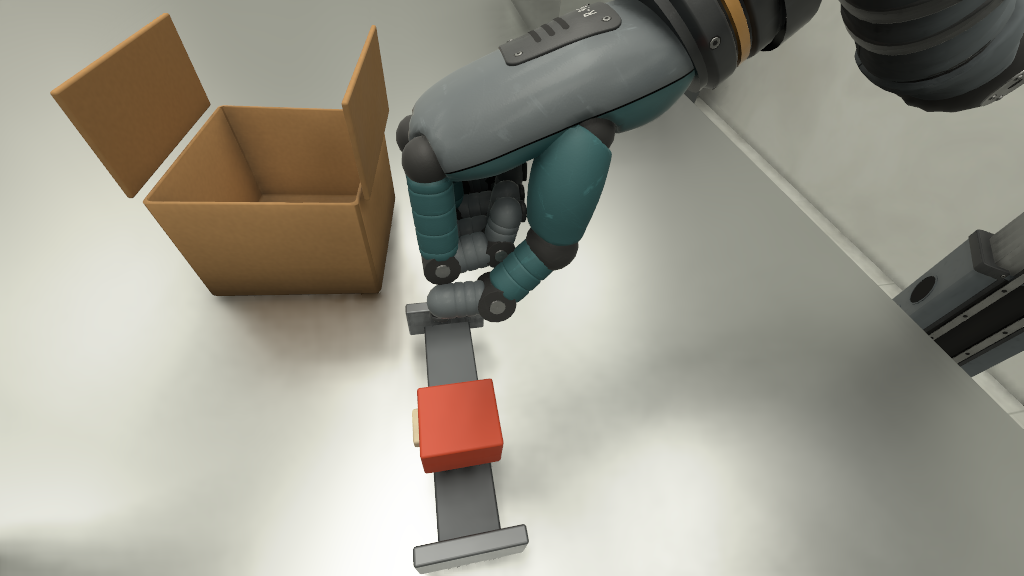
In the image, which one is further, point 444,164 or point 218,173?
point 218,173

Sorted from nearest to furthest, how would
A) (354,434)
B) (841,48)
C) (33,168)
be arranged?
(354,434)
(33,168)
(841,48)

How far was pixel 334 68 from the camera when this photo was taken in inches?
32.82

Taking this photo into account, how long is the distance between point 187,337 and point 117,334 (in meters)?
0.067

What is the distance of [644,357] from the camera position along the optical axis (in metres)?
0.434

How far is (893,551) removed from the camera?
0.331 m

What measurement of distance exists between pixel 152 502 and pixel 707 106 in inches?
132.44

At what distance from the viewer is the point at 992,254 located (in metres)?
0.584

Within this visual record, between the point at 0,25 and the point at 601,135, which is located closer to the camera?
the point at 601,135

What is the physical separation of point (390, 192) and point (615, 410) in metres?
0.384

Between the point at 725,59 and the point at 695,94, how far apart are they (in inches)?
120.00

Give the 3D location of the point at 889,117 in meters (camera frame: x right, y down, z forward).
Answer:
(1.649, -0.745, 1.763)

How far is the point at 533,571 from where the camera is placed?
0.302 m

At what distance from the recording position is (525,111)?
13.0cm

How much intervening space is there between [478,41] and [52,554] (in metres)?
1.096

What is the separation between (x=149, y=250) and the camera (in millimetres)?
476

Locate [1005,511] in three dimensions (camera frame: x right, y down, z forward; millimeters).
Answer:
(439, 199, 359)

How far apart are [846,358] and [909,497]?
0.145 meters

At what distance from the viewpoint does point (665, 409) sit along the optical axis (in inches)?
15.61

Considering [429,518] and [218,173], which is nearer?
[429,518]

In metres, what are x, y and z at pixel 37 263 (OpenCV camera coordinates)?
(-0.530, -0.027, 0.451)

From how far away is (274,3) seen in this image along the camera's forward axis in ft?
3.469

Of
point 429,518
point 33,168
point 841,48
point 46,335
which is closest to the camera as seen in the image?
point 429,518
